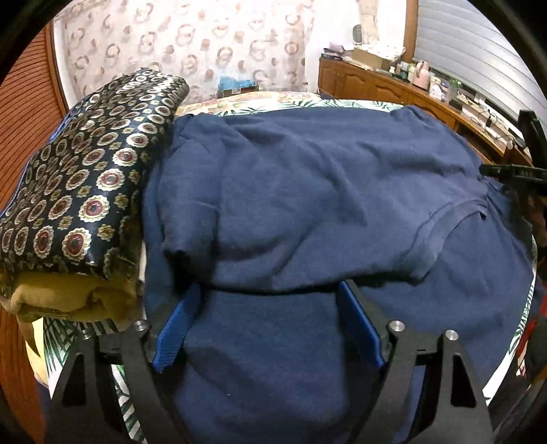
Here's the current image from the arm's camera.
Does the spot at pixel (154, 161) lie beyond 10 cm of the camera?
yes
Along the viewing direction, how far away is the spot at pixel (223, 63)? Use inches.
about 53.7 in
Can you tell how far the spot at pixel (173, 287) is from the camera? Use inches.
about 3.8 in
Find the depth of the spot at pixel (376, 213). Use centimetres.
about 12.9 cm
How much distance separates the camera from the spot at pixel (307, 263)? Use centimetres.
about 11.5 cm
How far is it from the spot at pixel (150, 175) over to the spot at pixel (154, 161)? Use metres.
about 0.014 m
